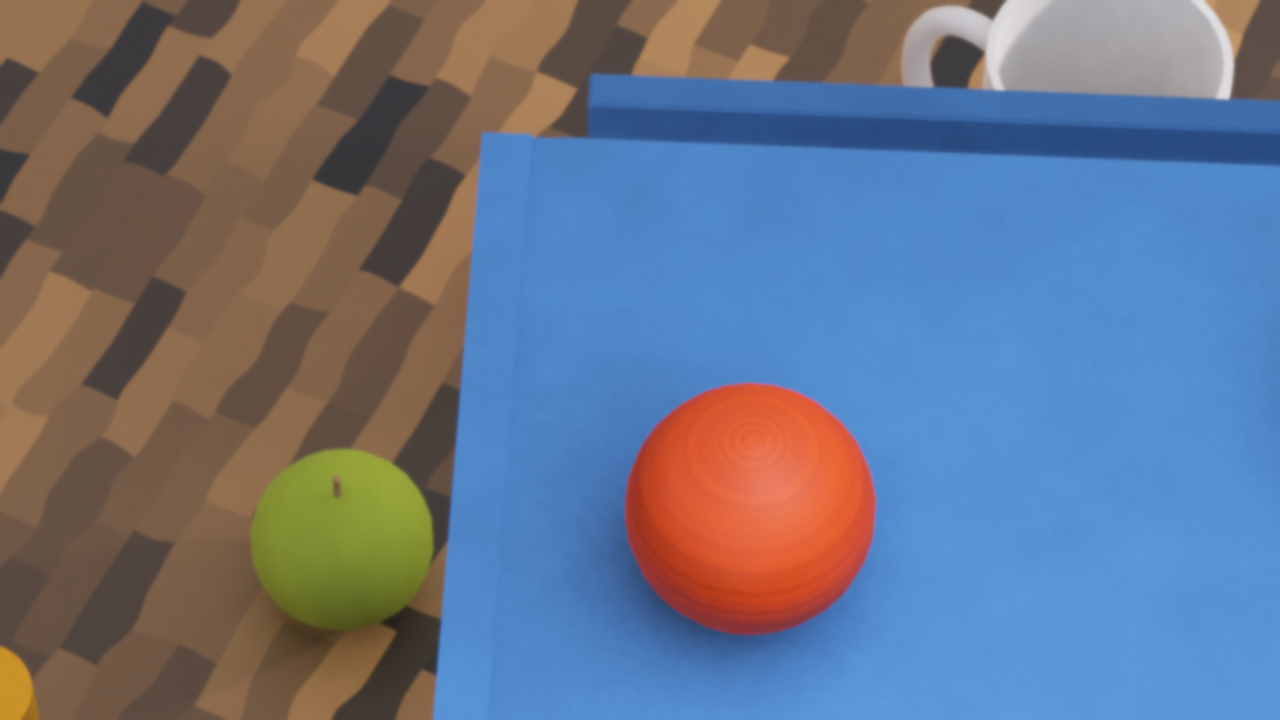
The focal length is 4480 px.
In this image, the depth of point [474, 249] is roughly 108.7 centimeters.
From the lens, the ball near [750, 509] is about 98.4 centimeters away.
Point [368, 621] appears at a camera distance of 149.4 centimeters.
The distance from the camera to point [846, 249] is 108.8 centimeters.
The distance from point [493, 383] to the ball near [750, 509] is 10.4 centimeters.
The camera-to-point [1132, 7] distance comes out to 155.2 centimeters.
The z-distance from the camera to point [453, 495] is 104.7 centimeters.
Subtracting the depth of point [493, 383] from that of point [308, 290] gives 53.2 centimeters.
